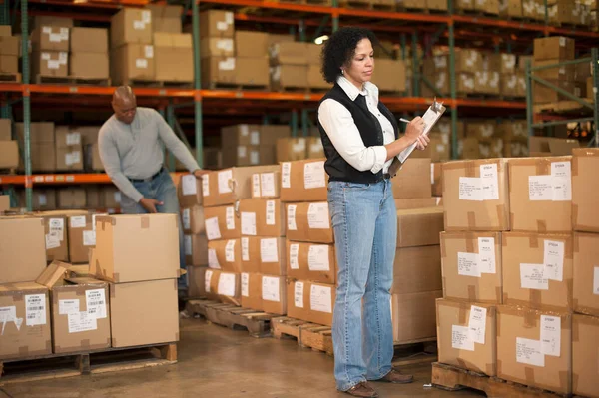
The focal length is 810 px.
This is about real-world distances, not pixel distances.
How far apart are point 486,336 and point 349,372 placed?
2.34 feet

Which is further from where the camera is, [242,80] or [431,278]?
[242,80]

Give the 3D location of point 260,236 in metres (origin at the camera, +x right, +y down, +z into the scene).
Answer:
(-0.31, 0.30, 6.37)

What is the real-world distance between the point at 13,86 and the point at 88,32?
3.26ft

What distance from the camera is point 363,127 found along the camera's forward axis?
407cm

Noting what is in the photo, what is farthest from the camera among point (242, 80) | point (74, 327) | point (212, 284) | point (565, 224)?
point (242, 80)

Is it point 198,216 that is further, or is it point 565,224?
point 198,216

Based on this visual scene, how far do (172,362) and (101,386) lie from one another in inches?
26.5

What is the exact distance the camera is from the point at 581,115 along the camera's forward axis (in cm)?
1142

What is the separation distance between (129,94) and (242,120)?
6434 millimetres

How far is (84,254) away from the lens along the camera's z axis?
675cm

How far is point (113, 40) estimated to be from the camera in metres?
9.34

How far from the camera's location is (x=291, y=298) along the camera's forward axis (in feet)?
19.5

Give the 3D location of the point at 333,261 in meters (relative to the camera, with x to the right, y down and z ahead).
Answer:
(0.23, 0.42, 5.44)

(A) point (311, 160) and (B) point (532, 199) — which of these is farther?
(A) point (311, 160)

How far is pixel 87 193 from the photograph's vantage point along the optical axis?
9.71 m

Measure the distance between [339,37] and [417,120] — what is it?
0.59 meters

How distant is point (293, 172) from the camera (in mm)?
5859

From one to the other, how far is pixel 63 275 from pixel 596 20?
431 inches

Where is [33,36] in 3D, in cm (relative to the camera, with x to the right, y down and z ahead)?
(-292, -179, 886)

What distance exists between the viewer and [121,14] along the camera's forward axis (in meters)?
8.94

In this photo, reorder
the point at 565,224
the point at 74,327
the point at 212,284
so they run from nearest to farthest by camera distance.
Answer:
the point at 565,224 → the point at 74,327 → the point at 212,284

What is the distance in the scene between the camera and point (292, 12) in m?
10.9
